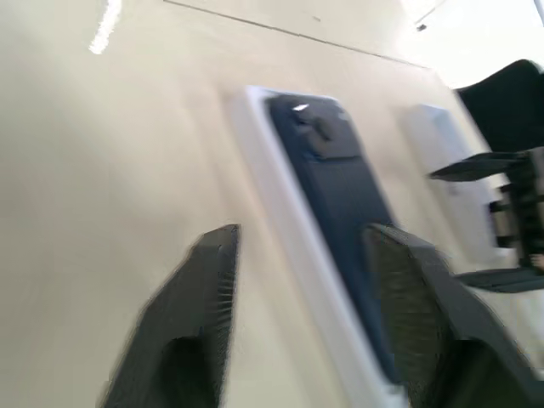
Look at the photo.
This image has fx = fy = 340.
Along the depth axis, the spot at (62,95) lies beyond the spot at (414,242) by 5.0 centimetres.
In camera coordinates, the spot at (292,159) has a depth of 17.7 centimetres.
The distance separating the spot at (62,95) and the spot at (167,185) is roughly 5.4 centimetres.
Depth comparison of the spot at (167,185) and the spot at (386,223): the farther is the spot at (386,223).
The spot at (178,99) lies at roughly 17.2 centimetres from the camera.
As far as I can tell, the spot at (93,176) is 12.7 centimetres from the camera.
